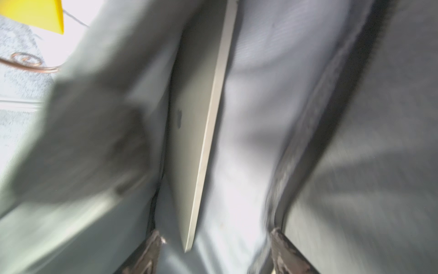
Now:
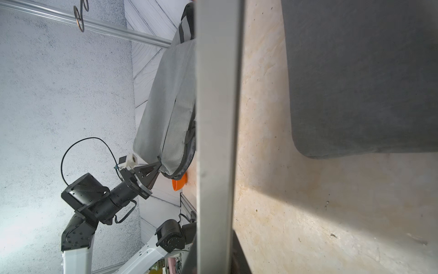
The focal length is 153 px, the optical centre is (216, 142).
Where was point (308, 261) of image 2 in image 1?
out of view
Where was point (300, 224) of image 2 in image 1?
out of view
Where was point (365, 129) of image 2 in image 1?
out of view
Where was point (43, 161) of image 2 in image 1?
out of view
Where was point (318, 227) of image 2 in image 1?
out of view
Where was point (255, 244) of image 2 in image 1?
out of view
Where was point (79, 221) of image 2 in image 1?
moved
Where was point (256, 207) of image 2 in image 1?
out of view
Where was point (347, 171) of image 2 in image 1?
out of view
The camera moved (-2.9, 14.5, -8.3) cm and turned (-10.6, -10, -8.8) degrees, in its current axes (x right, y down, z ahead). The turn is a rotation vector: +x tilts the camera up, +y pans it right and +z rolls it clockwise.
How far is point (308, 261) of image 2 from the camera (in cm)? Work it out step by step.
In image 1: out of view, so can't triangulate
Depth by eye ≈ 20.9 cm
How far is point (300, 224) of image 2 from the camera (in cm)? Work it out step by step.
In image 1: out of view, so can't triangulate
Depth by eye ≈ 21.9 cm
